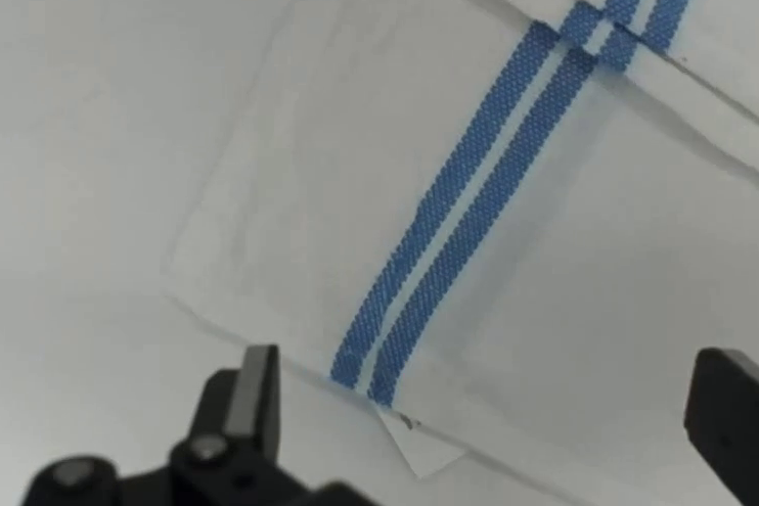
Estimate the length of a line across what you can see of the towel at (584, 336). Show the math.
Actual size ≈ 13.4 cm
Endpoints: (515, 475), (690, 124)
Size in pixels = √((690 - 515)² + (475 - 124)²) = 392 px
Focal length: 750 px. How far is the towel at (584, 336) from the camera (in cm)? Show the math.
Distance = focal length × actual size / size in pixels = 750 × 13.4 / 392 = 25.6 cm
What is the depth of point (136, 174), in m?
0.238
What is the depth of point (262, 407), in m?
0.130
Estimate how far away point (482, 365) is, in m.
0.260
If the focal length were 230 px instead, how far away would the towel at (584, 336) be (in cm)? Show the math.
Distance = focal length × actual size / size in pixels = 230 × 13.4 / 392 = 7.9 cm
